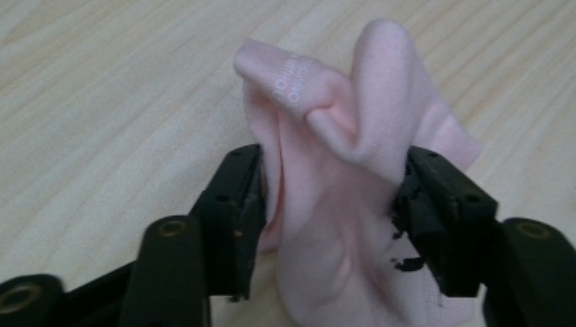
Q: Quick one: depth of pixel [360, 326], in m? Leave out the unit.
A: 0.095
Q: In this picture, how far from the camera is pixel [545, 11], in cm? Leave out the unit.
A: 13.2
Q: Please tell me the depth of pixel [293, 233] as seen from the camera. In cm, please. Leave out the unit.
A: 9.5
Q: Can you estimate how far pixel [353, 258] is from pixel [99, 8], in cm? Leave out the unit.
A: 13.1
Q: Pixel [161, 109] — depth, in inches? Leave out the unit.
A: 5.0
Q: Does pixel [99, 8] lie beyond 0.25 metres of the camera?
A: No.
